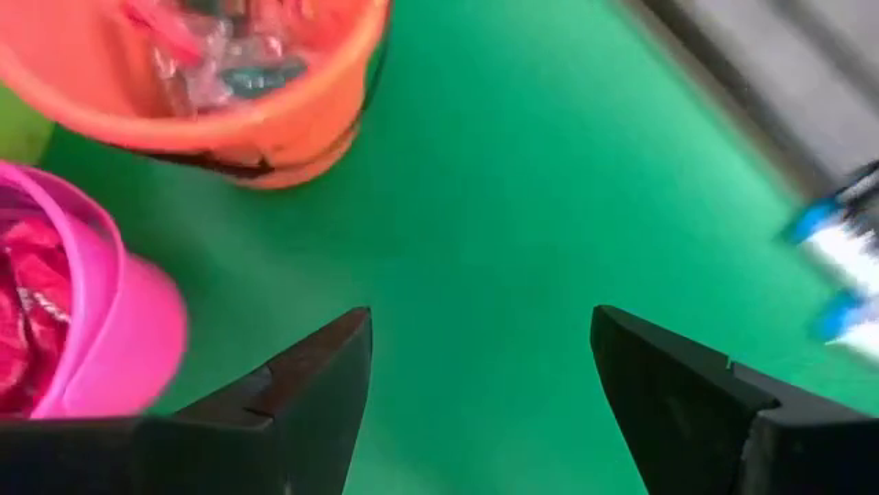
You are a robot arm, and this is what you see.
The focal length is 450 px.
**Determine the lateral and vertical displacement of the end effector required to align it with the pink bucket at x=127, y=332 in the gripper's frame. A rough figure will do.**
Move the gripper 15 centimeters left and 4 centimeters down.

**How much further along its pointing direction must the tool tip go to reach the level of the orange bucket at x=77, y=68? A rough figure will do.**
12 centimeters or so.

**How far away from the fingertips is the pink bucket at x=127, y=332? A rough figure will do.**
It measures 17 centimeters.

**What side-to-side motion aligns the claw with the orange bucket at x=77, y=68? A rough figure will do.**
Maybe 18 centimeters left.

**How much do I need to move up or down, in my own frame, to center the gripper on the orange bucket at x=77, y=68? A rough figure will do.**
6 centimeters up in the tool frame.

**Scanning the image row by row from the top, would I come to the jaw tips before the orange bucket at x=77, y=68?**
No.

